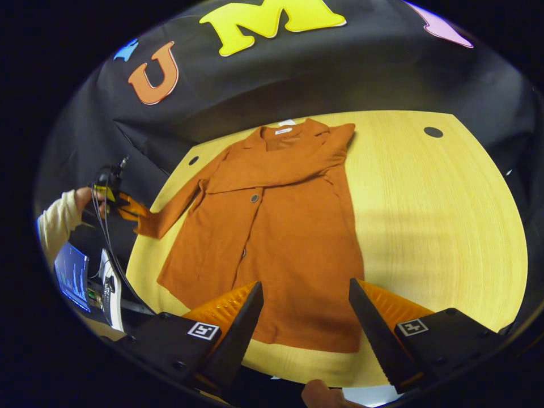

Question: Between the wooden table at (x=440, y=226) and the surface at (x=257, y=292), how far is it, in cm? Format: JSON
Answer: {"value_cm": 28.1}

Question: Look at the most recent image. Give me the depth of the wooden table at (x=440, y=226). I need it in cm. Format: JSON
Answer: {"value_cm": 18.8}

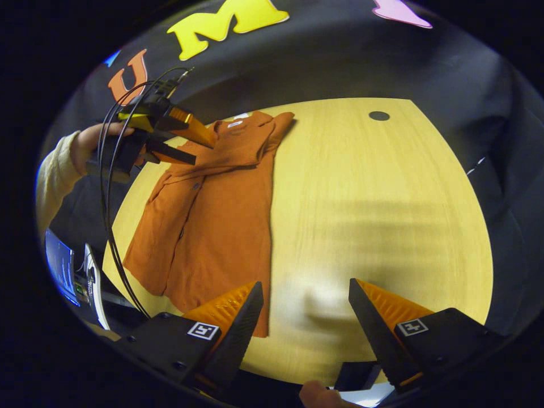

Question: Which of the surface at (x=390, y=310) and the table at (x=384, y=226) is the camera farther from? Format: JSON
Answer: {"value": "table at (x=384, y=226)"}

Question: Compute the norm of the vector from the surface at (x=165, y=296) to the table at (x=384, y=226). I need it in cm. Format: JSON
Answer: {"value_cm": 41.1}

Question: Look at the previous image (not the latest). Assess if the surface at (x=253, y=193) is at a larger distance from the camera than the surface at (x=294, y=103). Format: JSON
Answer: {"value": false}

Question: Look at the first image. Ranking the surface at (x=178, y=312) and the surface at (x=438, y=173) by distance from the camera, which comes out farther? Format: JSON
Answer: {"value": "surface at (x=178, y=312)"}

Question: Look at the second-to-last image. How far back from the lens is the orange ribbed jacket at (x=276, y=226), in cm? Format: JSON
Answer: {"value_cm": 31.8}

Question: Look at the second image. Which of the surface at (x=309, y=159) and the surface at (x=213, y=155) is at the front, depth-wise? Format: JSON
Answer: {"value": "surface at (x=309, y=159)"}

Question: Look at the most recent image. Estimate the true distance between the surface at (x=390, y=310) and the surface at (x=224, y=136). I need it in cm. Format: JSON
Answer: {"value_cm": 59.1}

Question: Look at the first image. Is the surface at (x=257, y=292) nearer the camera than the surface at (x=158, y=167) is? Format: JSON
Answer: {"value": true}

